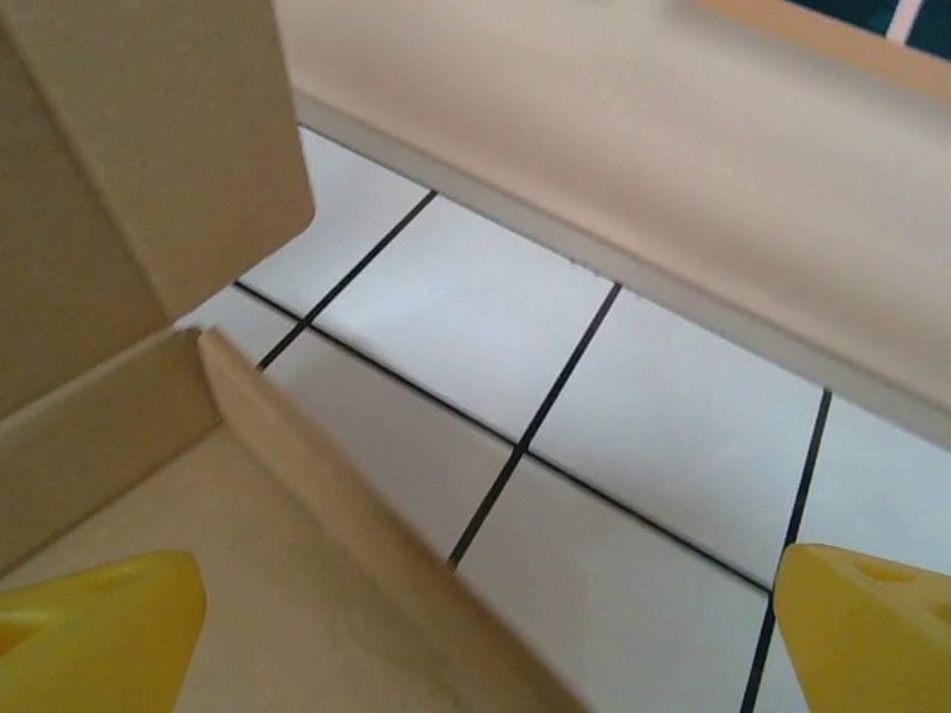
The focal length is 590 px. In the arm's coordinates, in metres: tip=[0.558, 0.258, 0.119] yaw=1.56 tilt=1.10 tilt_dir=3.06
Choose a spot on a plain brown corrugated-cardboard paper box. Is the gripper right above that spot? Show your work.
Plain brown corrugated-cardboard paper box: at (153, 178)
Going straight down, the gripper lands at: (442, 677)
Error right in the picture ≈ -0.076 m
Error up in the picture ≈ 0.086 m
Picture right, in the arm's axes = (cos(yaw), sin(yaw)) = (cos(1.56), sin(1.56)) = (0.011, 1.000)
Picture up, in the arm's axes = (-sin(yaw), cos(yaw)) = (-1.000, 0.011)
Move = error right · picture right + error up · picture up = -0.076 · (0.011, 1.000) + 0.086 · (-1.000, 0.011) = (-0.087, -0.075) m
New position = tip + move = (0.558, 0.258) + (-0.087, -0.075) = (0.471, 0.183) m
Distance to move = √((-0.087)² + (-0.075)²) = 0.115 m
Lined up (within 0.02 m)? 0.115 ≥ 0.02, so no
